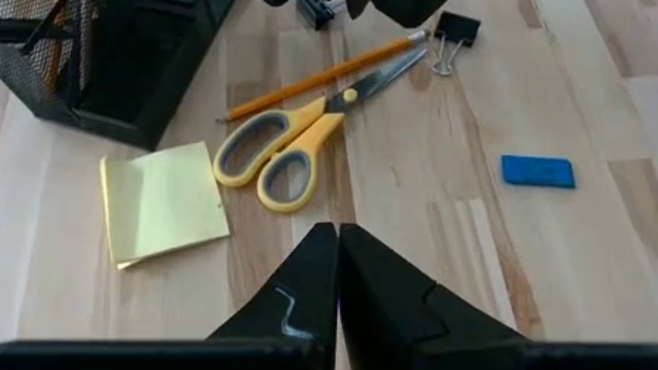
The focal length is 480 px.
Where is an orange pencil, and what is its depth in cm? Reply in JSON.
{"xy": [384, 52], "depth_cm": 38.5}
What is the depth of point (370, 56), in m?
0.38
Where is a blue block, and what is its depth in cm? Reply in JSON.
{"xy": [526, 170], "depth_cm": 33.2}
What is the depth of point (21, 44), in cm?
28.2
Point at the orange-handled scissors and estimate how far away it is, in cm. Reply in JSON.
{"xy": [287, 180], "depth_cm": 33.9}
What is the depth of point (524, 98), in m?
0.36
